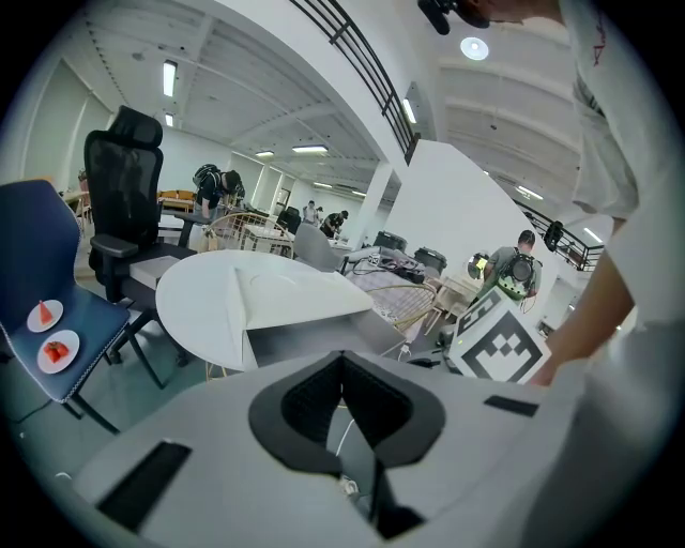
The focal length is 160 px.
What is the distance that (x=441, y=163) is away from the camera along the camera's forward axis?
292.8 centimetres

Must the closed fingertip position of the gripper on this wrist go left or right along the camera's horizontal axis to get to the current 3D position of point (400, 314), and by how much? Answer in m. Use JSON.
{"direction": "right", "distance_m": 0.433}

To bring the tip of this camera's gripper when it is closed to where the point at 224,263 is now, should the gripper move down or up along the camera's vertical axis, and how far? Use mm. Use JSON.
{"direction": "up", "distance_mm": 86}

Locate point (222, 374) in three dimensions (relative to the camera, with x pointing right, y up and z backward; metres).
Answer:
(-0.634, -0.523, -0.656)

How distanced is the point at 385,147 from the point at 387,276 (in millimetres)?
2547

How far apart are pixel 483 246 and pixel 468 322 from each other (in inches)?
151.21

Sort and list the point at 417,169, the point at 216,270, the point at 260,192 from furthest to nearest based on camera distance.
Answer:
the point at 260,192, the point at 417,169, the point at 216,270

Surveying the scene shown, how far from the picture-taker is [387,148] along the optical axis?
2.40 meters

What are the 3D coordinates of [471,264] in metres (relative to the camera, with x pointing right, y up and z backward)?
(2.654, 0.207, -2.828)

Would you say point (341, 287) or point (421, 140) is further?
point (421, 140)

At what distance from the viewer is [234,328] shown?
0.629ft

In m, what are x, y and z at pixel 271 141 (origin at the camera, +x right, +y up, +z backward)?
(-2.028, 3.791, -3.615)

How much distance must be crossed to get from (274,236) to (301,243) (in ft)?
2.64

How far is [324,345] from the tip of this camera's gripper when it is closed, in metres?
0.18

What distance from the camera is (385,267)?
1.29 meters

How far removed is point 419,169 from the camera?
321.8cm

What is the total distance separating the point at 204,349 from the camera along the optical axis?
170 millimetres

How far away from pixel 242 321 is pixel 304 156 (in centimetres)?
555.9

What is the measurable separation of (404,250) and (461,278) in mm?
1332

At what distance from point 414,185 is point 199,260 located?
414.4cm

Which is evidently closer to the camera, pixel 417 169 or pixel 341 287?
pixel 341 287

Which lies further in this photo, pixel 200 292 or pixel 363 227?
pixel 363 227

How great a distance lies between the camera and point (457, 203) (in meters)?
2.87

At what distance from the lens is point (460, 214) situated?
9.393ft

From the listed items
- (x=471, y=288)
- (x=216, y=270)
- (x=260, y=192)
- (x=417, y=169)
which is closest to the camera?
(x=216, y=270)

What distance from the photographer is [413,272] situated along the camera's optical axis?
129.7 cm

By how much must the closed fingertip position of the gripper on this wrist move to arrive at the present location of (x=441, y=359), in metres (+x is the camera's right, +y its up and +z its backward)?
(0.106, -0.044, -0.048)
